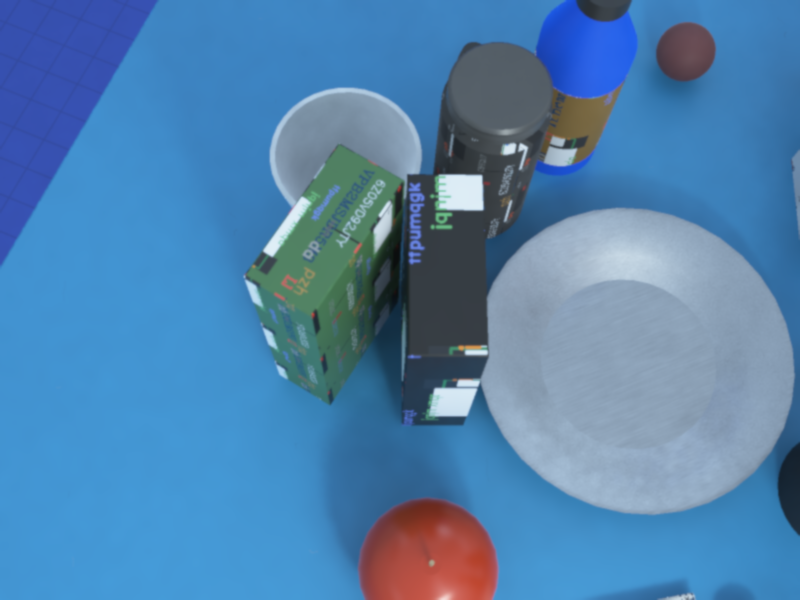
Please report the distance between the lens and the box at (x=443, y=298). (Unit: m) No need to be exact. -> 0.49
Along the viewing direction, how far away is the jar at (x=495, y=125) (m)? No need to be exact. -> 0.54
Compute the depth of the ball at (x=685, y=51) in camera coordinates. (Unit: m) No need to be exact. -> 0.69
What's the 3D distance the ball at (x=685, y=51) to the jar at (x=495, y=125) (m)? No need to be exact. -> 0.22
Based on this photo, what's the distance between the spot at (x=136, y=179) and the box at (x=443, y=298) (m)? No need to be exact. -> 0.29
